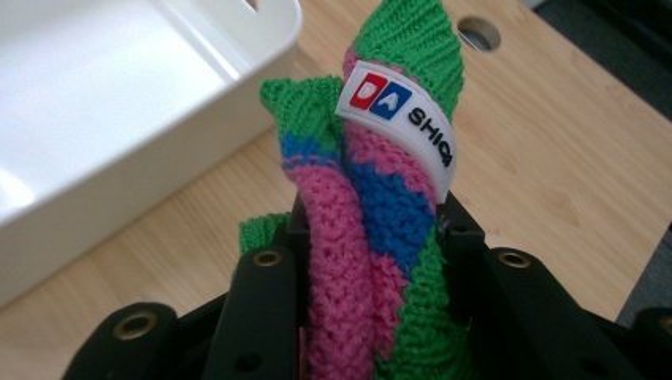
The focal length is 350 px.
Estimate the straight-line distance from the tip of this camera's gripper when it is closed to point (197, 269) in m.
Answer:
0.16

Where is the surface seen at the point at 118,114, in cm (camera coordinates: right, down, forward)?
(-16.5, -5.7, 26.0)

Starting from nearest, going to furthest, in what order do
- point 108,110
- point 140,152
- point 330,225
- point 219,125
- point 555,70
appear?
1. point 330,225
2. point 140,152
3. point 219,125
4. point 108,110
5. point 555,70

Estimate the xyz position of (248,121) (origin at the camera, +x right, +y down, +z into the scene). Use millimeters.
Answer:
(-59, -46, 233)

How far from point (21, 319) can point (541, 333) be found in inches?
10.63

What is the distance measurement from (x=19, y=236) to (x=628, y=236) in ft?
1.40

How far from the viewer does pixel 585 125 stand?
13.43 inches

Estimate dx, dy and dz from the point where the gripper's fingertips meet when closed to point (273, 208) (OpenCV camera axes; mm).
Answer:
(-54, 7, 142)

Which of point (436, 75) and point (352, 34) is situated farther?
point (352, 34)

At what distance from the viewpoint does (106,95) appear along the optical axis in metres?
0.26

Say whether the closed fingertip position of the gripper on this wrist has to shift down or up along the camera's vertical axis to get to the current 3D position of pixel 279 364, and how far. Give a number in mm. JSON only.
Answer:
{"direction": "down", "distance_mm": 17}

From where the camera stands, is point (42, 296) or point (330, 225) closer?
point (330, 225)

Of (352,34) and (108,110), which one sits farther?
(352,34)

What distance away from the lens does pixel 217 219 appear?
0.800ft

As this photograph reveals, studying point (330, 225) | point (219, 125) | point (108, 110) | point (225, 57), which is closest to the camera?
point (330, 225)

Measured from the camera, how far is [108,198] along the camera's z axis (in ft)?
0.60

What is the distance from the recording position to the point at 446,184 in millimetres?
88

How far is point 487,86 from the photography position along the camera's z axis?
13.29 inches

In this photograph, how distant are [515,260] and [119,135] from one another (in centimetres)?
27.5

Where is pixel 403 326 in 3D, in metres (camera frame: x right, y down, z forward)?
(0.014, 0.028, 0.071)

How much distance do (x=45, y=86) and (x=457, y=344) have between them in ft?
1.07

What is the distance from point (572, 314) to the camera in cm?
5.6

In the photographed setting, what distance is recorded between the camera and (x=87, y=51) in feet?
0.90

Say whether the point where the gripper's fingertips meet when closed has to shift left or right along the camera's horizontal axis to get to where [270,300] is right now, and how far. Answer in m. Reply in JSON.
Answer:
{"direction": "left", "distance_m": 0.020}

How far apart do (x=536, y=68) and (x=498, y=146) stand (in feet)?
0.39

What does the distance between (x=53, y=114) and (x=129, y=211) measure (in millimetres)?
109

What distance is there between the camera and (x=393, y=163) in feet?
0.27
